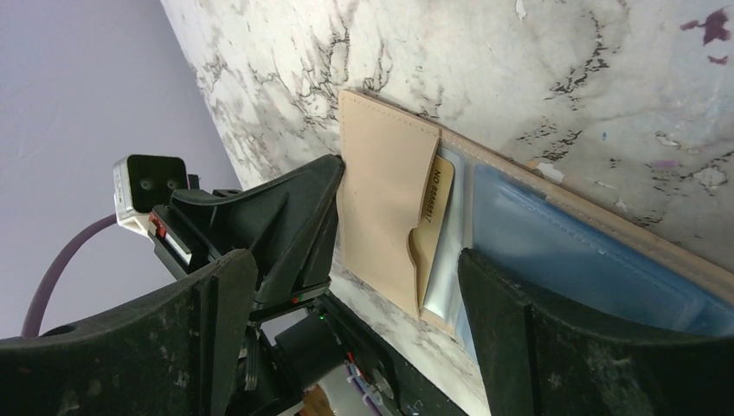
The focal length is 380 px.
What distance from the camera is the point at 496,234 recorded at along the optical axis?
126 mm

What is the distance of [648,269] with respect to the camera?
0.291 feet

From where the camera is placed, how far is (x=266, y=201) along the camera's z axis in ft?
0.685

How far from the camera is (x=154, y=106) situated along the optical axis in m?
0.500

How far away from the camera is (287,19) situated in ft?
0.632

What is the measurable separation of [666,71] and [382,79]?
9.7cm

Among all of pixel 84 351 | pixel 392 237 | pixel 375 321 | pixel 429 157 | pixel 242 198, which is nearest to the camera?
pixel 84 351

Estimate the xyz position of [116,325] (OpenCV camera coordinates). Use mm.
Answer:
(-51, 23, 76)

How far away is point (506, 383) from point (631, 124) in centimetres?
7.1

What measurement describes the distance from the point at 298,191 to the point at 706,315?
16.4cm

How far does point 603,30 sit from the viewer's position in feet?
0.256

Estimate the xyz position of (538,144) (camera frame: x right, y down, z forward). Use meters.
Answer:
(0.047, -0.018, 0.104)

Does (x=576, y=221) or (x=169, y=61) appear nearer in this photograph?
(x=576, y=221)

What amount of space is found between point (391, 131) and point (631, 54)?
0.089 meters

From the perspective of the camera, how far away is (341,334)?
0.372 m

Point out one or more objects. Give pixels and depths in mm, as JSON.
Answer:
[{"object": "flat tan leather card holder", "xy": [385, 199], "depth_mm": 170}, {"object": "yellowish card", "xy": [433, 217], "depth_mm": 154}, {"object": "veined marble table", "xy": [606, 69], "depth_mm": 81}]

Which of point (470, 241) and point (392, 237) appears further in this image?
point (392, 237)

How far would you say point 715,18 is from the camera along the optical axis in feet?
0.209
